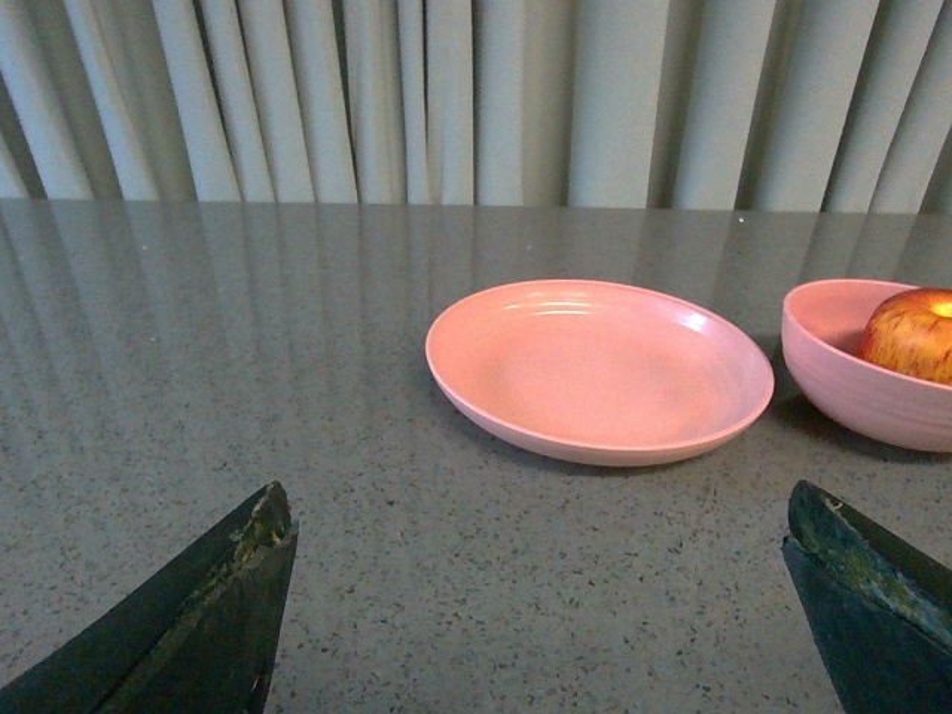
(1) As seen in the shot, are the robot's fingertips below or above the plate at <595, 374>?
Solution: The robot's fingertips appear below the plate at <595, 374> in the shot.
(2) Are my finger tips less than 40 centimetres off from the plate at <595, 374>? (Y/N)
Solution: Y
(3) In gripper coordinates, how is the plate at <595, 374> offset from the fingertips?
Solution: Go 0.063 metres to the right, 0.111 metres down and 0.225 metres forward.
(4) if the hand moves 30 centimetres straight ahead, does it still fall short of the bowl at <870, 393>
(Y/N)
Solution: N
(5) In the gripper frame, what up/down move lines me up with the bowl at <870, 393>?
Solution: The up/down move of the end effector in its own frame that lines it up with the bowl at <870, 393> is 0.074 metres down.
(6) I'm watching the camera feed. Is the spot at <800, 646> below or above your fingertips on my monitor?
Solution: In the camera image, the spot at <800, 646> is below the fingertips.
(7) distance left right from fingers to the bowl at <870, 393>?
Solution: Estimate: 0.169 metres to the right.
